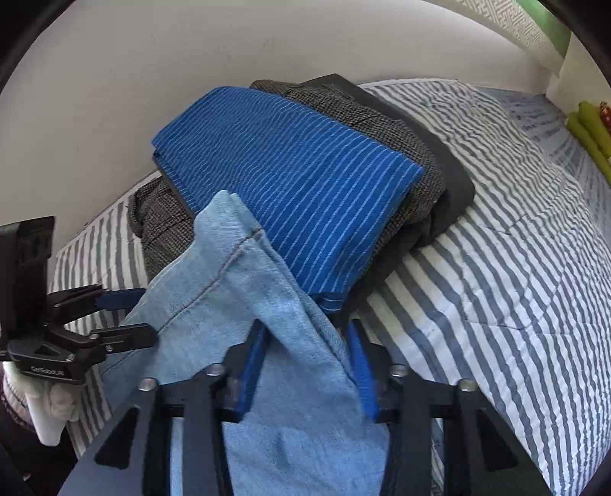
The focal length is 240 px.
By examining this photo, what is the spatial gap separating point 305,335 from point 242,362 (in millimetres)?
34

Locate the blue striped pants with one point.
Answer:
[290,183]

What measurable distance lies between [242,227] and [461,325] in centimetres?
18.3

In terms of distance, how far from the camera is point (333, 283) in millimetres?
120

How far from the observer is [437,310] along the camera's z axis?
0.17 m

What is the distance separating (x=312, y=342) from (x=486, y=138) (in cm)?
41.4

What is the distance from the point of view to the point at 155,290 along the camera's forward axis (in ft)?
0.43

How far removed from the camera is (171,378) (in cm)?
13.8

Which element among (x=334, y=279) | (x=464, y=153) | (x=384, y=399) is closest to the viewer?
(x=384, y=399)

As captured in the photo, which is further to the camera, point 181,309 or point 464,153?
point 464,153

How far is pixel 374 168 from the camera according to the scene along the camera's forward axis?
12.2cm

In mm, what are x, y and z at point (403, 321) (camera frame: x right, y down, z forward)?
(75, 44, 167)

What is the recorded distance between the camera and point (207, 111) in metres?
0.18

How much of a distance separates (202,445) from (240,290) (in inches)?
3.12

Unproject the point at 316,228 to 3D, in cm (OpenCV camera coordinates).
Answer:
(0.6, -1.9, 12.4)

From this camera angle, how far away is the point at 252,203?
138 millimetres

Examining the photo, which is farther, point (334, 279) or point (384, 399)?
point (334, 279)

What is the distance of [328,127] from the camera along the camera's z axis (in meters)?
0.14
